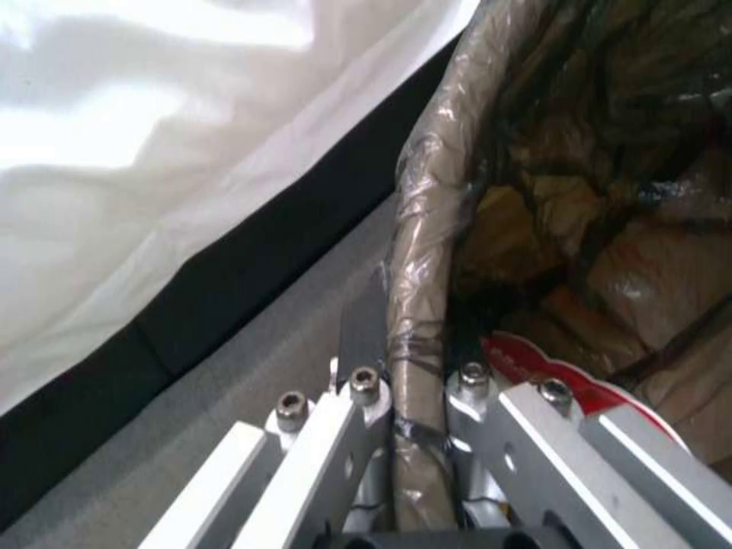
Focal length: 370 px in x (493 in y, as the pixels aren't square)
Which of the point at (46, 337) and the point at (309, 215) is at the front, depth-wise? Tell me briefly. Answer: Going with the point at (46, 337).
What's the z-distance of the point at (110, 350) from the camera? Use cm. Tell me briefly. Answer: Approximately 33.0 centimeters.
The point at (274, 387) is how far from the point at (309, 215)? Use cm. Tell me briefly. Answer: Estimated: 14.8 centimeters.
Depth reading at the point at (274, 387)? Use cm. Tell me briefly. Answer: 39.7 centimeters or so.
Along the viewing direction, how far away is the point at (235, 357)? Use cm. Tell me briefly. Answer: I'd say 40.5 centimeters.
